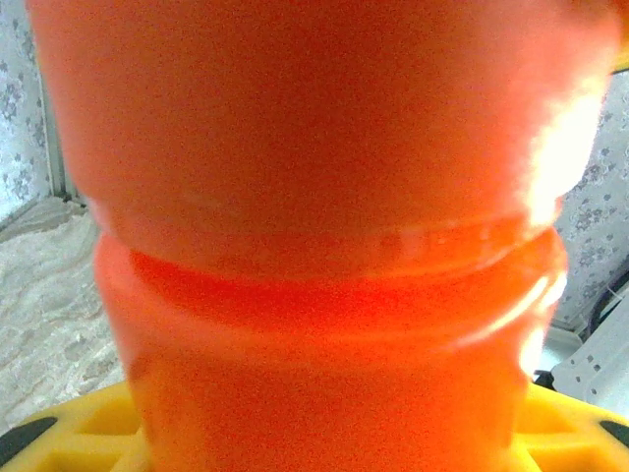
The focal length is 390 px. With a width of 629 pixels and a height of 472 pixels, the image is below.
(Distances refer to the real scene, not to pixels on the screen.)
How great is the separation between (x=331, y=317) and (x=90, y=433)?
46 millimetres

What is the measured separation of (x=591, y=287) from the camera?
0.740 m

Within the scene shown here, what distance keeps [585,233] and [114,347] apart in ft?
2.506

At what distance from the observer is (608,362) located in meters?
0.375

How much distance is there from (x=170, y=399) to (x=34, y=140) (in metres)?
0.690

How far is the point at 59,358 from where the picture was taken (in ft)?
1.411

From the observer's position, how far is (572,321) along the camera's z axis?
0.789 meters

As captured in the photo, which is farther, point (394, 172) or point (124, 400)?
point (124, 400)

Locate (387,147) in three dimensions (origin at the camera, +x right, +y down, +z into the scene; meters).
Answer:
(0.008, -0.010, 0.045)

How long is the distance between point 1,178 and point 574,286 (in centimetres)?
98.1

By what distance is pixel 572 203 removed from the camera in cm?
64.9

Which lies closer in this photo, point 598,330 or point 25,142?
point 598,330

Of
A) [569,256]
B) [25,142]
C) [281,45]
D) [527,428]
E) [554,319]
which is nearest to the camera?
[281,45]

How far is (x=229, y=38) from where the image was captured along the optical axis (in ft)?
0.130

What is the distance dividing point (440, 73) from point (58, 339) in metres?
0.533

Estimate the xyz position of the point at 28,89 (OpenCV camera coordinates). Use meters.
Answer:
(-0.410, -0.207, 0.539)

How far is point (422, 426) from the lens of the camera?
51 mm

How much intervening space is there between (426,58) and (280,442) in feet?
0.165

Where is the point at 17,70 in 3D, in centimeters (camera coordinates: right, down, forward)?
(-40.3, -22.2, 50.9)

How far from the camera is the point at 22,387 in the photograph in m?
0.396

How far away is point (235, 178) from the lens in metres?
0.046

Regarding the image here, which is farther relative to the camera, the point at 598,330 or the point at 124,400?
the point at 598,330

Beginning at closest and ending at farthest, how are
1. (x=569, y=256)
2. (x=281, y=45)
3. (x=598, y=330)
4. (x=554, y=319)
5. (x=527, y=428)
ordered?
(x=281, y=45), (x=527, y=428), (x=598, y=330), (x=569, y=256), (x=554, y=319)
